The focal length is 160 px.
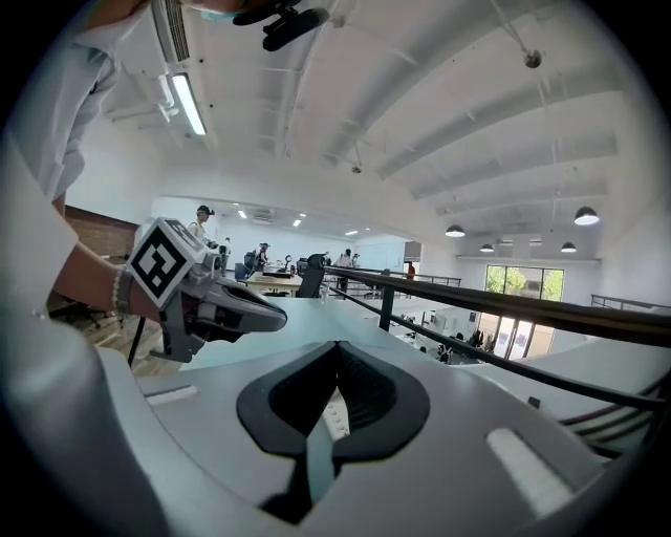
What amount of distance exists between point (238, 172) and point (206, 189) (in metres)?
0.853

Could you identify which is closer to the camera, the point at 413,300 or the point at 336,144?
the point at 336,144

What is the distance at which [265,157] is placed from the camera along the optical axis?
3.226 metres

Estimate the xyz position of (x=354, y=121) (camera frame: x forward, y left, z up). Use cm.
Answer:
(238.8, -30.4, 271.1)

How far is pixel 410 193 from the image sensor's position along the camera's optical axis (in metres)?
4.987

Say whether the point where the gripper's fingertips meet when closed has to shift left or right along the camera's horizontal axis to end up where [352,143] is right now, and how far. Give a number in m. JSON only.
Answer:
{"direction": "right", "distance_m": 0.303}

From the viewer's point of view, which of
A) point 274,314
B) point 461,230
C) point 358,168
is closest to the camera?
point 274,314

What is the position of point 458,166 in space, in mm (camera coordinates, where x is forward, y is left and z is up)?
(3070, -3052, 2491)

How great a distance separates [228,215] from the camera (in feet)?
17.033

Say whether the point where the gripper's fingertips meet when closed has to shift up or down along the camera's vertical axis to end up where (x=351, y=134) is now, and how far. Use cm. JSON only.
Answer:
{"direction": "up", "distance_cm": 271.6}

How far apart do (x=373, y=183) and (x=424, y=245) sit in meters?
3.106

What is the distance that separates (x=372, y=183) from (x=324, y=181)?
151.9 cm

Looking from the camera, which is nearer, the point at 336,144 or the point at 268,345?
the point at 268,345

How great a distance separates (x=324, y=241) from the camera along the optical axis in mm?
5787

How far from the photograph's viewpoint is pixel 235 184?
305.9 centimetres

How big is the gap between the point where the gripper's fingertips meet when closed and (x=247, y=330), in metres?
0.118

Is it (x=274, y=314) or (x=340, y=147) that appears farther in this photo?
(x=340, y=147)

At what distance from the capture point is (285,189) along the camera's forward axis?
11.640 feet

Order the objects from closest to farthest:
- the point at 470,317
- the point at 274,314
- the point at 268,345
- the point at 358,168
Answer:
the point at 274,314 → the point at 268,345 → the point at 358,168 → the point at 470,317

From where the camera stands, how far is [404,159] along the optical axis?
3.404m

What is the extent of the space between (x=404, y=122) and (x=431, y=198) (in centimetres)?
321.4

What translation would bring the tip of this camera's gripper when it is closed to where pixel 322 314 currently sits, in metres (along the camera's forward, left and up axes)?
(0.873, 0.098, -0.268)

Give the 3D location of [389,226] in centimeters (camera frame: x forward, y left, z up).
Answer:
(485.1, -161.9, 121.3)

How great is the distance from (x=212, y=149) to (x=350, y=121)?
3.163 metres

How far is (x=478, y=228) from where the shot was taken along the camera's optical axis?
540.4 centimetres

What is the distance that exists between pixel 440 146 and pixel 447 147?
0.912 feet

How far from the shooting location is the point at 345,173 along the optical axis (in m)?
4.057
